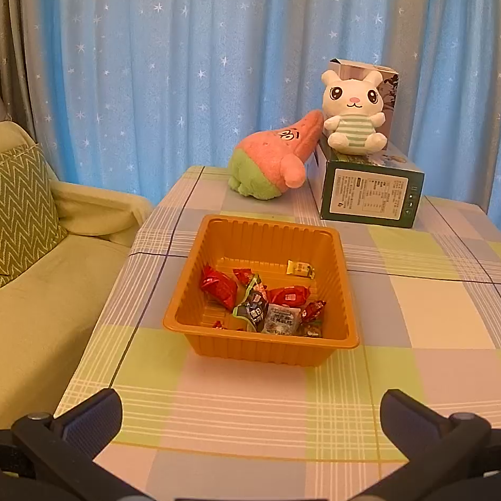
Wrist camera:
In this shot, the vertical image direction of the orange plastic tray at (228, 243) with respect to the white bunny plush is down.
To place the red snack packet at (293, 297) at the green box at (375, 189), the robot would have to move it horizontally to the right in the image.
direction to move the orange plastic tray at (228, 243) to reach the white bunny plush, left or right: right
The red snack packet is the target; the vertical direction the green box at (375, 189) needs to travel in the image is down.
